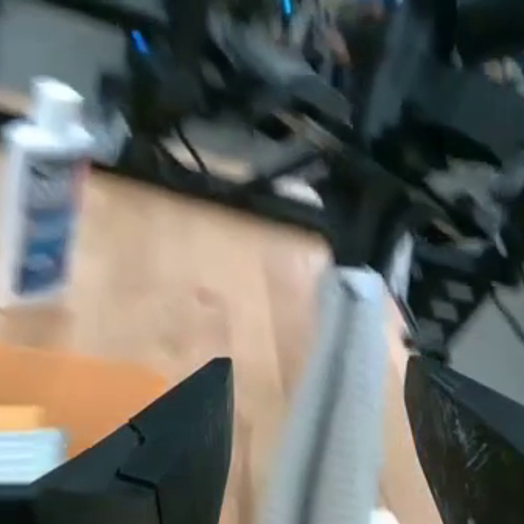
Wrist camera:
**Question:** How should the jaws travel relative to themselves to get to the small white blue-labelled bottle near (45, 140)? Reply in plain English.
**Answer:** Seen from the gripper's frame, the fingertips reach the small white blue-labelled bottle near (45, 140) by moving 163 mm to the left, 32 mm up and 256 mm forward.

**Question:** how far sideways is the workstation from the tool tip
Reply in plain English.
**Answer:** Measured left/right from the fingertips, the workstation sits 92 mm to the left.

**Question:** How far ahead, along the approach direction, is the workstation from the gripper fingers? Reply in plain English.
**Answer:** The fingertips would draw level with the workstation after a forward move of 390 mm.

